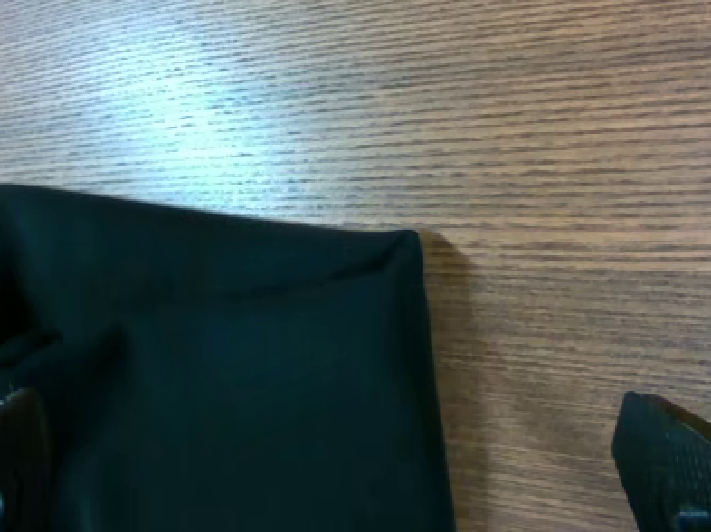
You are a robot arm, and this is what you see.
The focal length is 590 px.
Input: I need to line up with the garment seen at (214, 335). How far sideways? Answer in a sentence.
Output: Taken left-right from the claw, the garment seen at (214, 335) is located 4.2 cm left.
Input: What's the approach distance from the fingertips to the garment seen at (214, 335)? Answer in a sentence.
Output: The garment seen at (214, 335) lies ahead of the gripper tips, along the gripper axis, by 8.0 cm.
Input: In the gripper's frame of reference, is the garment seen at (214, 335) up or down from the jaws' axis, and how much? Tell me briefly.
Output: The gripper should go 4.4 cm down.
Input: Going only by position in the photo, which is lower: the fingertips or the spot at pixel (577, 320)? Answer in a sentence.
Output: The fingertips are lower in the photo.
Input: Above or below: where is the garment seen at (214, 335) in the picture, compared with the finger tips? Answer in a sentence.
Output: In the picture, the garment seen at (214, 335) is above the finger tips.
